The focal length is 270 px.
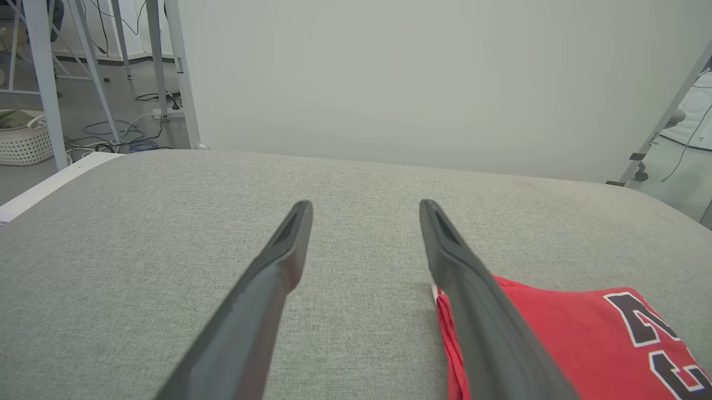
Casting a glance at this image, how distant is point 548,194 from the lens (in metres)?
0.461

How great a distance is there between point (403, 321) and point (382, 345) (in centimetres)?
2.8

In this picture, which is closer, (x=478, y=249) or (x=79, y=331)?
(x=79, y=331)

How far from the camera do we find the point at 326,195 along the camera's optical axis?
36.5 centimetres

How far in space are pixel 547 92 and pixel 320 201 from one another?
2.038ft

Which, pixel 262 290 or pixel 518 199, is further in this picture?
pixel 518 199

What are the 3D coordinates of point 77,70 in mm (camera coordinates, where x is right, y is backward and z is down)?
(-2219, -2036, -943)

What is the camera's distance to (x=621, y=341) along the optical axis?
0.202 metres

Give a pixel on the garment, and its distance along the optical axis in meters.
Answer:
[562,333], 0.205 meters

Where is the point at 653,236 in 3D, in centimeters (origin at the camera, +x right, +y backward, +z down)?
(44.6, -38.6, 7.1)

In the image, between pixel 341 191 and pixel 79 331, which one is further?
pixel 341 191

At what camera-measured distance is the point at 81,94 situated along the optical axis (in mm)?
1694

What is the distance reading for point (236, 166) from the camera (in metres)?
0.415

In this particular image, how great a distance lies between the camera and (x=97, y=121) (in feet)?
4.509

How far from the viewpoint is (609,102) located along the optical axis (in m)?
0.638

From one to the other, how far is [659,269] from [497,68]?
476 mm

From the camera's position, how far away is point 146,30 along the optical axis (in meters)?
2.289

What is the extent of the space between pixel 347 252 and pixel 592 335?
215 mm
